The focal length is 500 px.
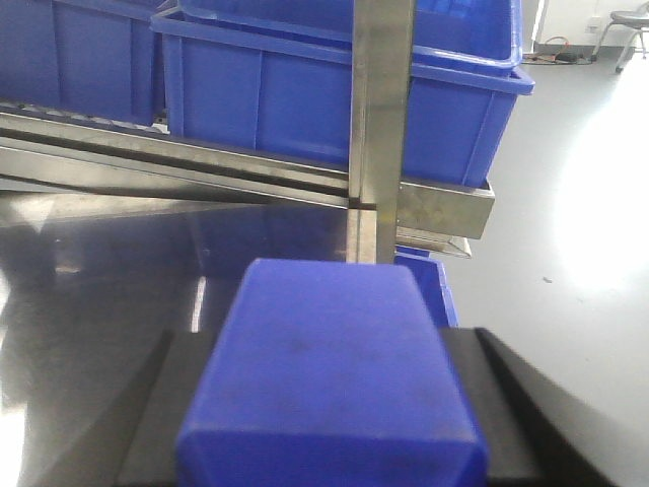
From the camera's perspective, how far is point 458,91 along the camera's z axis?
61.9 centimetres

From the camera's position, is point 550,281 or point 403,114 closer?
point 403,114

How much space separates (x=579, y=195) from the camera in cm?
223.3

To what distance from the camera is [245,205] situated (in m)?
0.631

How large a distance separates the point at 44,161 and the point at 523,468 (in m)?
0.695

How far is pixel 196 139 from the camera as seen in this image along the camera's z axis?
2.230ft

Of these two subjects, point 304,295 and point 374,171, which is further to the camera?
point 374,171

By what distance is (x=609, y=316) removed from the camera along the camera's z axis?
155.1 centimetres

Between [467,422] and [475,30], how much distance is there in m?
0.858

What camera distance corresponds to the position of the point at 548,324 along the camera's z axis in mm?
1517

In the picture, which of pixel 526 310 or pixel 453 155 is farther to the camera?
pixel 526 310

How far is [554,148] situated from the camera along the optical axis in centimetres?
268.0

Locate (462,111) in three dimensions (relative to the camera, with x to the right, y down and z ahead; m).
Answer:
(0.173, -0.146, 0.630)

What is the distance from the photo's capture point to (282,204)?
638 millimetres

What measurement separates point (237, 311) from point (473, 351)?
1.95 inches

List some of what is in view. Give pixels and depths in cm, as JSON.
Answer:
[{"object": "upright steel post", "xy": [380, 101], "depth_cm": 55.6}, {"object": "shelf rail", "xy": [204, 163], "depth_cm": 67.2}, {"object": "steel table", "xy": [92, 305], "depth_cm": 45.6}, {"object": "blue bins", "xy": [275, 91], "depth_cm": 64.0}]

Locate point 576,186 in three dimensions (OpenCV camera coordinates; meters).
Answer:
(1.144, -0.189, 2.300)
